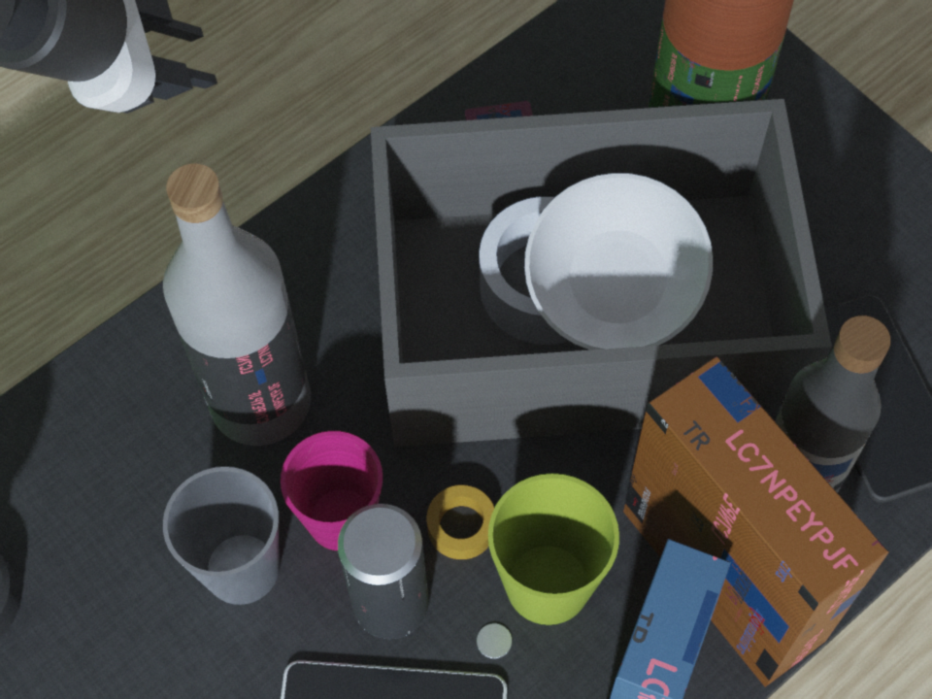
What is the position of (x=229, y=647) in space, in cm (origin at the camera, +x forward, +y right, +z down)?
(110.4, -16.4, 20.6)

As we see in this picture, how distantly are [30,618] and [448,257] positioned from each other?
408mm

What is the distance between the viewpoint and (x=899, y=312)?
1211 mm

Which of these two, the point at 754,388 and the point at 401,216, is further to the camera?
the point at 401,216

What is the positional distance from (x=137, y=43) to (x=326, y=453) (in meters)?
0.327

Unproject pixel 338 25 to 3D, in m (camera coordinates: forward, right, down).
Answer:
(2.084, -0.167, -0.424)

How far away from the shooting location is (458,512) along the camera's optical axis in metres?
1.145

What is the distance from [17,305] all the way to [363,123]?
1.582ft

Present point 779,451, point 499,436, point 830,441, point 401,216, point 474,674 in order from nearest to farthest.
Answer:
1. point 779,451
2. point 830,441
3. point 474,674
4. point 499,436
5. point 401,216

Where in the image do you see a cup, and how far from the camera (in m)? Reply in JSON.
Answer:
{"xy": [552, 546], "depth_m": 1.128}

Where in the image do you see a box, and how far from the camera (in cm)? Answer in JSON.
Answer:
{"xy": [749, 517], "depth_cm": 93.5}

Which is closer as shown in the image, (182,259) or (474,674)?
(182,259)

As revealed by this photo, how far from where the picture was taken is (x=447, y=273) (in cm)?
122.6

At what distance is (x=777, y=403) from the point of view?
1.147m

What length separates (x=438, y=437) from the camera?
115.7cm

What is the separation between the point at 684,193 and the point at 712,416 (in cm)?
32.4

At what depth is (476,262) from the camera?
123.0 centimetres

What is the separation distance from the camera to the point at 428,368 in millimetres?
1062

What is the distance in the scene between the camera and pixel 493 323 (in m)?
1.207
